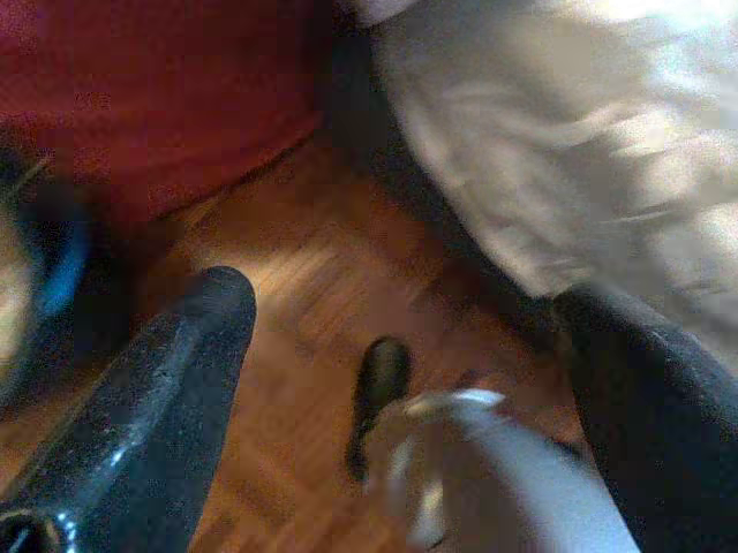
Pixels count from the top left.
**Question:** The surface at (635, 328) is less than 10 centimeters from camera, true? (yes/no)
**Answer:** yes

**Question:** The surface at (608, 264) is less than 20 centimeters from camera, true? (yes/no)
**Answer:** no

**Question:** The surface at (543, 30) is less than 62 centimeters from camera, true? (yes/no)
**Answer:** yes

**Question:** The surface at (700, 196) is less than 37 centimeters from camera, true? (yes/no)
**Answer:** yes

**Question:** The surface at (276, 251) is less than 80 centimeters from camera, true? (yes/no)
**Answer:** yes

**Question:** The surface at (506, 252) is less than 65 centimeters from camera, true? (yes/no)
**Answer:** yes

